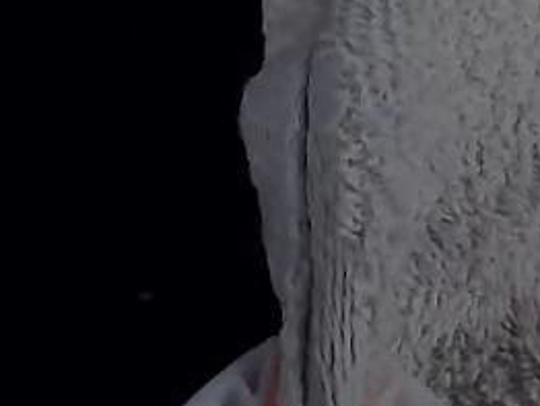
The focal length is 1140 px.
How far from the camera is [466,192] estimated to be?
0.482ft

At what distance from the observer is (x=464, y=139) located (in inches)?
5.77

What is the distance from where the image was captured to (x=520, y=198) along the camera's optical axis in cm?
15.0

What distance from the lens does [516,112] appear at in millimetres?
151

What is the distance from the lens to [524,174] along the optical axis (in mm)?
151

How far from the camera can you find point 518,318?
0.490 ft

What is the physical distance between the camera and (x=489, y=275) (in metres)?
0.15

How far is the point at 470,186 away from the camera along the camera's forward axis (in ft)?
0.48

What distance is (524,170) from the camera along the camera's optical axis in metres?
0.15

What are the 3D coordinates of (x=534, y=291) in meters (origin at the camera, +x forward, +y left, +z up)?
(0.151, -0.036, -0.012)
